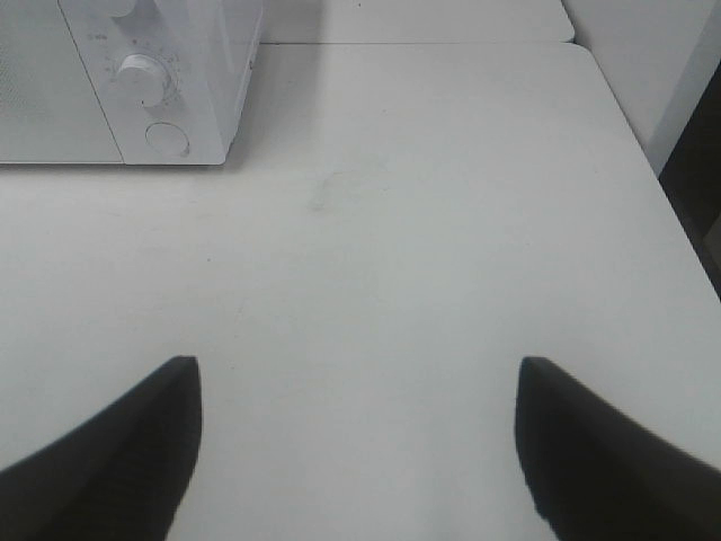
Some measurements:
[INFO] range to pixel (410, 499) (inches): 13.1
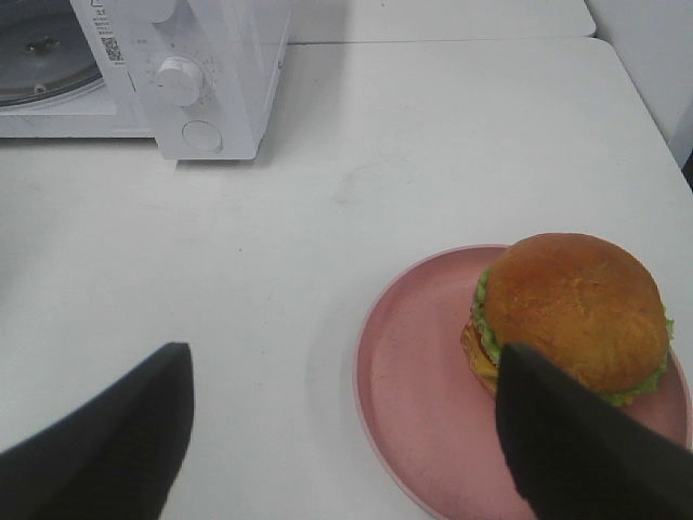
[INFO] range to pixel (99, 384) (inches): 15.4
